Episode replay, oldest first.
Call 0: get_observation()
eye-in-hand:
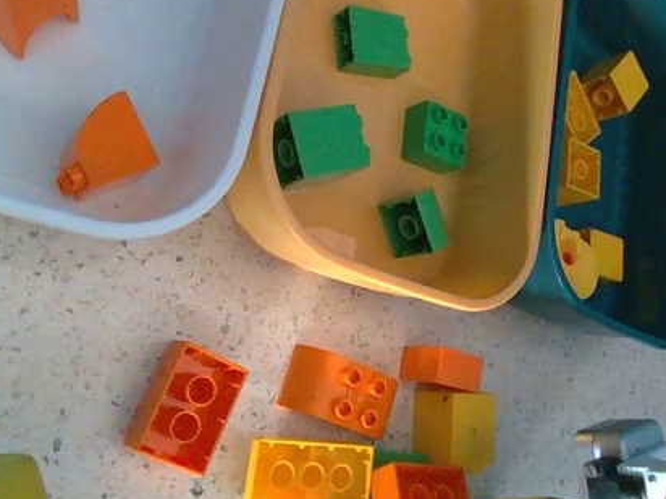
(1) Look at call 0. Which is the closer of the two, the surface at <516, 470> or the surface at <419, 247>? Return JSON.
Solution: {"result": "surface at <419, 247>"}
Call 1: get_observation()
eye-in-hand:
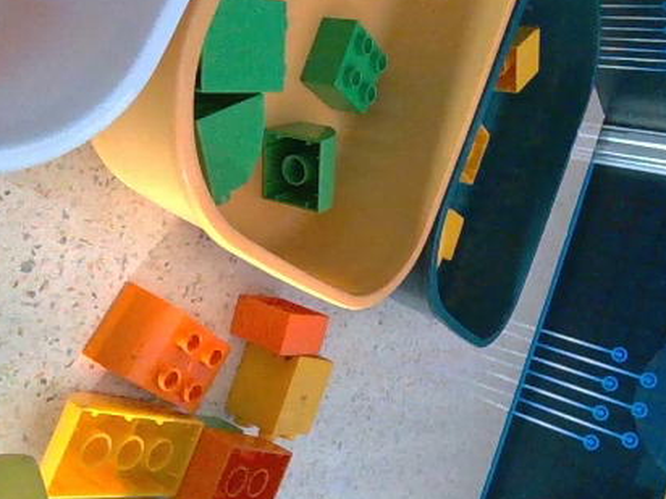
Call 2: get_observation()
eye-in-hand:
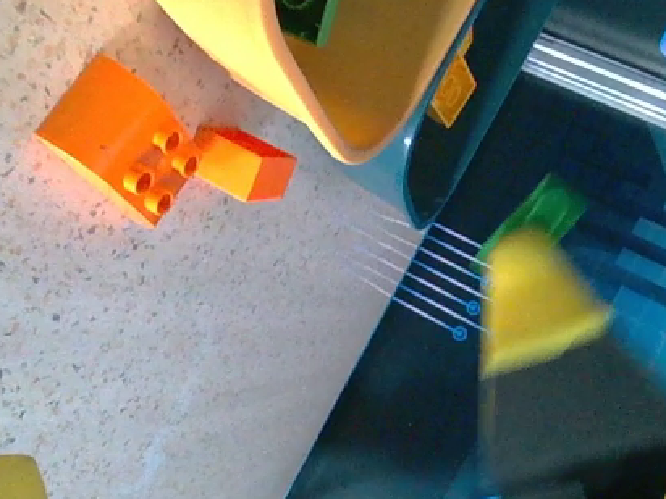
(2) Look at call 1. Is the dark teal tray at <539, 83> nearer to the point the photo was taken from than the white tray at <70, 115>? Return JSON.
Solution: {"result": false}
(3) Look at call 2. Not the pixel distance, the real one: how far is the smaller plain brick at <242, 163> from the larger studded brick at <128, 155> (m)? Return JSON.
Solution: {"result_m": 0.06}
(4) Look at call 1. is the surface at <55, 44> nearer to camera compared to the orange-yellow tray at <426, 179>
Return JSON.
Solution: {"result": true}
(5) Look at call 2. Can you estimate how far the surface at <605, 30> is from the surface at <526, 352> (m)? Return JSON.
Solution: {"result_m": 0.65}
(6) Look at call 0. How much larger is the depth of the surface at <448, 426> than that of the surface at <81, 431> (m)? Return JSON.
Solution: {"result_m": 0.07}
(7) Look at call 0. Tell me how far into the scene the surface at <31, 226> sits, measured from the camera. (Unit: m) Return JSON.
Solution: {"result_m": 0.26}
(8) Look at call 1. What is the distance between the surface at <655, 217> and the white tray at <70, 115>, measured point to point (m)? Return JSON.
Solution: {"result_m": 0.78}
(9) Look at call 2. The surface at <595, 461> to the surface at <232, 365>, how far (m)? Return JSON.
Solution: {"result_m": 0.27}
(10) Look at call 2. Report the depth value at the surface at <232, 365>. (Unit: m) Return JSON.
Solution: {"result_m": 0.41}
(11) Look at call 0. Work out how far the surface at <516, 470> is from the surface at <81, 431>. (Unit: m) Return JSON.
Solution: {"result_m": 0.26}
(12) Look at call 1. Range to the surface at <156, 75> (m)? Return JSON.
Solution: {"result_m": 0.16}
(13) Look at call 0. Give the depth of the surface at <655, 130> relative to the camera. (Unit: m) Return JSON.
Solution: {"result_m": 0.47}
